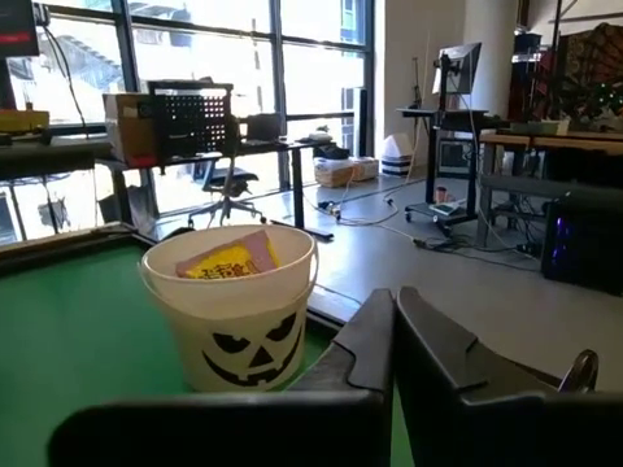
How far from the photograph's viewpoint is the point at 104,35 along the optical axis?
336.4 cm

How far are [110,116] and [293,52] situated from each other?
9.546 ft

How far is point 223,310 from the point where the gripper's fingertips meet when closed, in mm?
247

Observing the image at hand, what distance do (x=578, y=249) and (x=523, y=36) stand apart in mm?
2966

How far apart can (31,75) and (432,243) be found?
3050 mm

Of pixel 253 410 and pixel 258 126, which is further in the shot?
pixel 258 126

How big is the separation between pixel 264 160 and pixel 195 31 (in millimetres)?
1257

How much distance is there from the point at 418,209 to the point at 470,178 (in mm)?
540

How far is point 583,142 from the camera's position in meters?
2.272

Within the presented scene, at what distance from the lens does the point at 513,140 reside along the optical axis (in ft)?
8.472

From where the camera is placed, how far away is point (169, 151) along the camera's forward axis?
241.3 cm

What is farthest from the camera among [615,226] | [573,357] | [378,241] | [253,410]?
[378,241]

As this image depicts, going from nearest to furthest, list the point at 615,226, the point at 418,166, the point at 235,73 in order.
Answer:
the point at 615,226, the point at 235,73, the point at 418,166

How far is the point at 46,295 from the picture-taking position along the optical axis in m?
0.589

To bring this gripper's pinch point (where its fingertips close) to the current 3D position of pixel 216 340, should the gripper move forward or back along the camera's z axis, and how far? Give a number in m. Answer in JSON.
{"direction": "forward", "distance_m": 0.239}

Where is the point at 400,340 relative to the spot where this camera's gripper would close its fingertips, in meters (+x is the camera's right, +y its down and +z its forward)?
(-0.004, 0.003, -0.022)

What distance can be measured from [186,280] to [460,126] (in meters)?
3.248

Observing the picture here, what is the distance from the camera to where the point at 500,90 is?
173.32 inches

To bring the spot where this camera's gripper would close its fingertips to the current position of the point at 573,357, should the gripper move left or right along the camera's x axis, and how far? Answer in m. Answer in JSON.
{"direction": "right", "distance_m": 1.149}

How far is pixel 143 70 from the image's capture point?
359.5 centimetres

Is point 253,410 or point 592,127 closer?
point 253,410

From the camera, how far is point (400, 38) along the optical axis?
5392mm

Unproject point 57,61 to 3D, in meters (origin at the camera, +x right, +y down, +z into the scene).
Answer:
(-1.758, -1.200, 3.134)

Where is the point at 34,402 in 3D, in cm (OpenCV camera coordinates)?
(-23.2, 14.3, 37.9)

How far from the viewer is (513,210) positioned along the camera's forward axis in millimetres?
3201

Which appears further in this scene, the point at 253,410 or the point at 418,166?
the point at 418,166

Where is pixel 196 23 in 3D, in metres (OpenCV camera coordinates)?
(-1.001, -1.850, 3.839)
